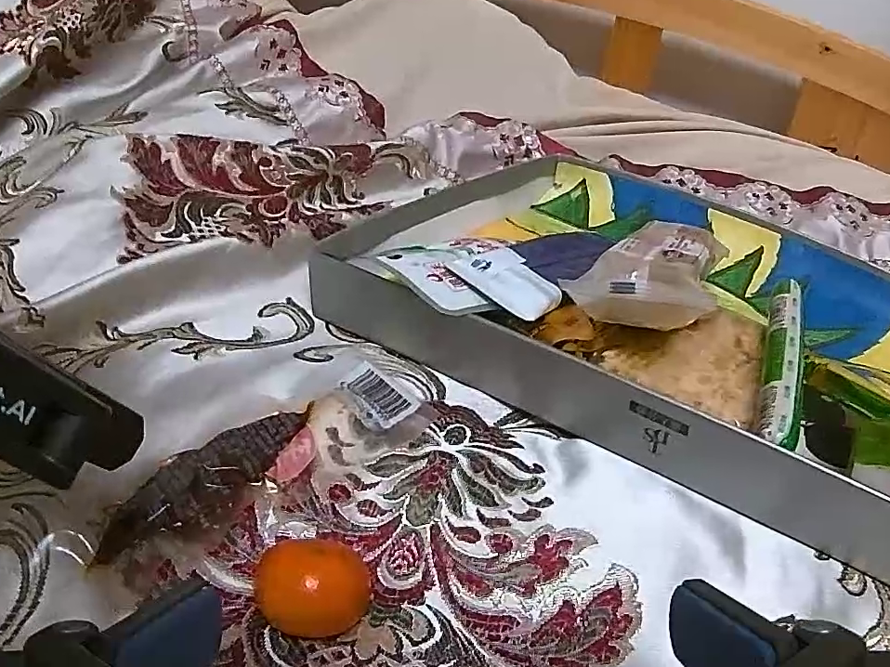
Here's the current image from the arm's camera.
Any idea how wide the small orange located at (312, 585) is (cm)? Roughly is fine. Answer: 3 cm
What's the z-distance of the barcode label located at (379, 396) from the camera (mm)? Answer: 246 mm
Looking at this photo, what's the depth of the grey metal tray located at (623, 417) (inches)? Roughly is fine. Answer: 10 in
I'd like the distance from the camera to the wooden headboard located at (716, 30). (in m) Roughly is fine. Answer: 0.54 m
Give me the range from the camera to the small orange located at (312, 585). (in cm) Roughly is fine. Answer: 19 cm
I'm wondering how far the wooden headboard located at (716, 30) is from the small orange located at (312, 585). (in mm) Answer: 608 mm
